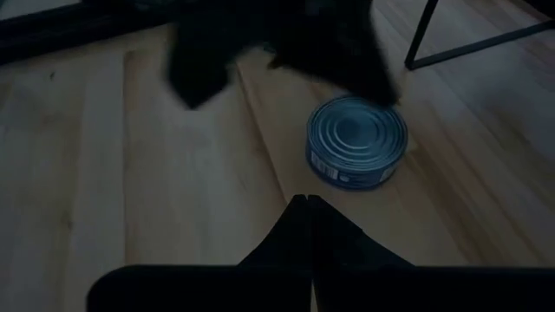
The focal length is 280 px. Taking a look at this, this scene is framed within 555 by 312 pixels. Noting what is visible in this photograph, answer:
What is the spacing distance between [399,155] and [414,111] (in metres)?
0.094

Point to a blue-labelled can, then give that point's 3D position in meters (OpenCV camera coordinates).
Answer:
(355,141), at (0.061, -0.012, 0.225)

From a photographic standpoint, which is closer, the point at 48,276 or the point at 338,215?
the point at 338,215

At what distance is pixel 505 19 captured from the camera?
357mm

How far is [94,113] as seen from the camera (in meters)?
0.317

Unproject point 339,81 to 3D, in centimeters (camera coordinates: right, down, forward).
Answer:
(3.9, -4.8, 18.2)

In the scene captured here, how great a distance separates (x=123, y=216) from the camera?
0.809 feet

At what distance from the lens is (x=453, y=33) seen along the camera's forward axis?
0.350m

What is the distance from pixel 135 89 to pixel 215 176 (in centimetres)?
16.6

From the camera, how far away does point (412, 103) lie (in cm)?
29.3

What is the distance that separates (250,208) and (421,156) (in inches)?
6.40

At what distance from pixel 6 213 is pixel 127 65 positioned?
0.207 metres

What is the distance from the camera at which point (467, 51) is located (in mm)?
328

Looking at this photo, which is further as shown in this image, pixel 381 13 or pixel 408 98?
pixel 381 13

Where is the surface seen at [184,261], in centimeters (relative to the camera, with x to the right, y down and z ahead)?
(-7.5, 8.3, 22.2)

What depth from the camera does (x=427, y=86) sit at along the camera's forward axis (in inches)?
11.98

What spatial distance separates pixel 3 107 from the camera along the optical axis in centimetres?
33.4

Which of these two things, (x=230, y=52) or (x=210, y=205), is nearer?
(x=230, y=52)
